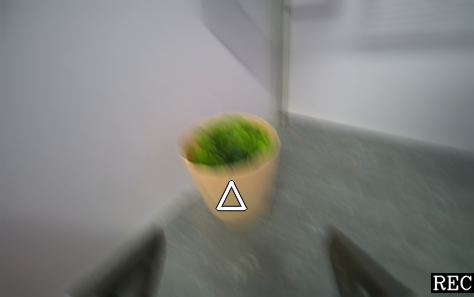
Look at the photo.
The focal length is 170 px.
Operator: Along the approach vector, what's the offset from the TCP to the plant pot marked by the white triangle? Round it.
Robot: ~10 cm.
